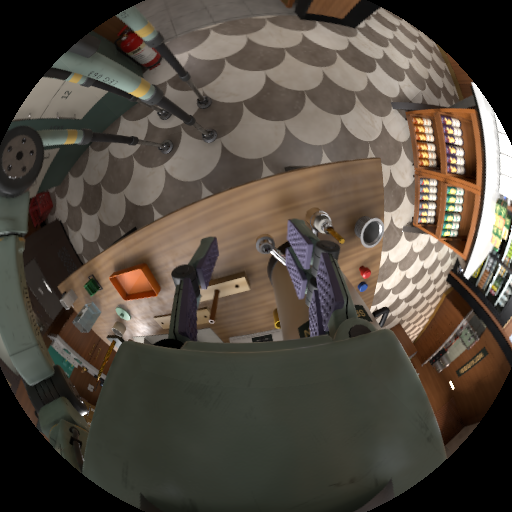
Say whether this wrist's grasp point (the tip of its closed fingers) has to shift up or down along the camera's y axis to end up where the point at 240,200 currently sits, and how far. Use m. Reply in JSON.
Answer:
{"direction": "up", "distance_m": 0.103}

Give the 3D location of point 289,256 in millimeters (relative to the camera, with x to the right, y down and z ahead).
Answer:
(28, 0, 138)

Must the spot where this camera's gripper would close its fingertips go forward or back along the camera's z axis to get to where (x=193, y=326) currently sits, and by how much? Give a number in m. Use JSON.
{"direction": "back", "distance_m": 0.059}

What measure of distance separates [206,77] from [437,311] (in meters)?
5.561

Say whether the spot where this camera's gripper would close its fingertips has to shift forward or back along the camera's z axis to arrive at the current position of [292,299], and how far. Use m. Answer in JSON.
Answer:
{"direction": "forward", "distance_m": 0.106}

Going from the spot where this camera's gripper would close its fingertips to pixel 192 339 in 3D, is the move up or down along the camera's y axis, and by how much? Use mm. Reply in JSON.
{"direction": "down", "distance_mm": 39}

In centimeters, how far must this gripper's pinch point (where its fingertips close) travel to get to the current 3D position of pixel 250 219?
20.5

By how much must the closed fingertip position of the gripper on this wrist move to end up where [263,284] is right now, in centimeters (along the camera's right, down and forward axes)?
(2.1, 7.1, 27.6)

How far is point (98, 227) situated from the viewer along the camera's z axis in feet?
3.456

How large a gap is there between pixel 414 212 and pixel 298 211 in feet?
5.370

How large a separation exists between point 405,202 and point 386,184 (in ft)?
1.124

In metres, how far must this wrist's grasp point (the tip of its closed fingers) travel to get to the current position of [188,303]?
0.068

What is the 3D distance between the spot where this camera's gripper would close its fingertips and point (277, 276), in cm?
19.2

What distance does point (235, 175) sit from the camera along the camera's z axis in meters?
0.985

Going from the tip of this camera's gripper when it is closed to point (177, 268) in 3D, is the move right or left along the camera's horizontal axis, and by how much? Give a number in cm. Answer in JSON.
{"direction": "left", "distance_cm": 4.6}

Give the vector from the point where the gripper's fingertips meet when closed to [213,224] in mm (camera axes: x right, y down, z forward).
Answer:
(-82, -61, 194)

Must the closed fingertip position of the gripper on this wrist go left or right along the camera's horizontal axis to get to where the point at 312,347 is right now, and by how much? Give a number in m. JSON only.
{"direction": "right", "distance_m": 0.017}

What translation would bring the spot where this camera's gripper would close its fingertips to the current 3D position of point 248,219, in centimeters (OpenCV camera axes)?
(-1.2, -7.0, 19.3)

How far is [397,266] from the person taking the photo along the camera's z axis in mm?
1451

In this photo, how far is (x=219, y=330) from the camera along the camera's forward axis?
0.496 meters
